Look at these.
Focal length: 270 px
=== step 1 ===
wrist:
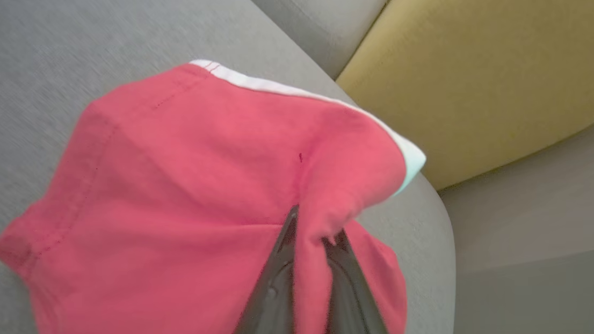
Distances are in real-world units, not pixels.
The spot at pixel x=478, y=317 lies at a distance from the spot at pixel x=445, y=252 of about 0.171 metres.
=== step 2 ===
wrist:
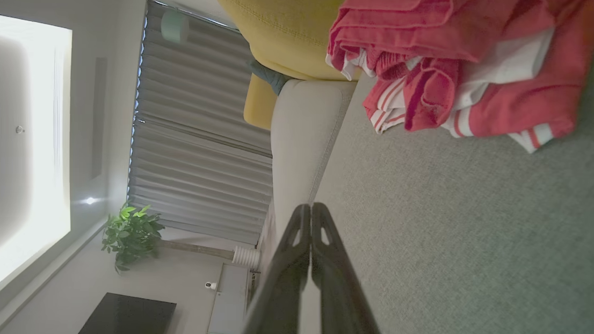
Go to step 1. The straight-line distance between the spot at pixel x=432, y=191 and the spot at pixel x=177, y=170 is 0.435 metres.
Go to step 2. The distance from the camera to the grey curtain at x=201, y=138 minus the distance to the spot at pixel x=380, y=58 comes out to 3.654 metres.
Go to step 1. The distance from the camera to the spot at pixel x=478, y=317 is 0.433 metres.
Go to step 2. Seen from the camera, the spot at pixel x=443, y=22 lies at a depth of 0.122 metres.
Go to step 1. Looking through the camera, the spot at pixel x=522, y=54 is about 0.325 metres away.
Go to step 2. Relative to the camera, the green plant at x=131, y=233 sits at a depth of 3.226 metres.
